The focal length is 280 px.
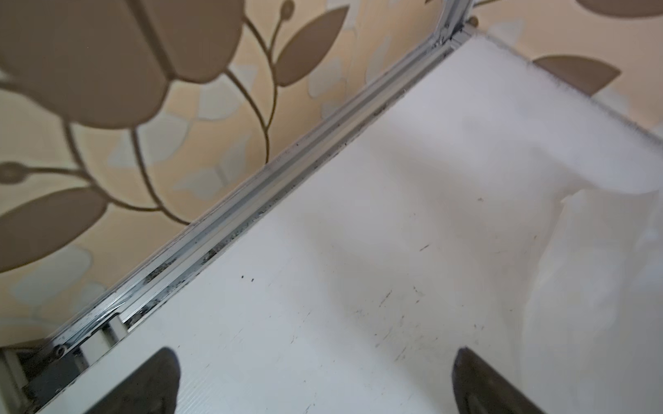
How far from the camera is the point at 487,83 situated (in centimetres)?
41.2

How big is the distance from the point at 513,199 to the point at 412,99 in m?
0.173

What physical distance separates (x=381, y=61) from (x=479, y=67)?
0.144 meters

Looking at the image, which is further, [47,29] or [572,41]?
[572,41]

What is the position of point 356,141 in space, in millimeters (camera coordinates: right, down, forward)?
(31, -77, 352)

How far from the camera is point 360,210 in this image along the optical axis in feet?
1.028

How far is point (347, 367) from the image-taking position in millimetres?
248

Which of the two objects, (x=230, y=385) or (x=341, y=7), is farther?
(x=341, y=7)

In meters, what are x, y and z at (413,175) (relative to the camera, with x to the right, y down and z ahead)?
(0.098, -0.035, 0.338)

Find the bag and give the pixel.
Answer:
(606, 282)

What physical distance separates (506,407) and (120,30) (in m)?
0.248

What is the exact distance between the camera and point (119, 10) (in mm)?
158

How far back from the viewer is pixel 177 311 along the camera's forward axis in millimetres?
255

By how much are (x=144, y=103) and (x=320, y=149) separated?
0.211m

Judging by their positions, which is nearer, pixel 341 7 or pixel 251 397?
pixel 251 397

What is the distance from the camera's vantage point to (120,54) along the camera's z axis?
0.564 ft

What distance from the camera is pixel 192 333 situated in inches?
9.81

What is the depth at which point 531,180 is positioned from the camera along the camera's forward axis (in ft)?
1.139
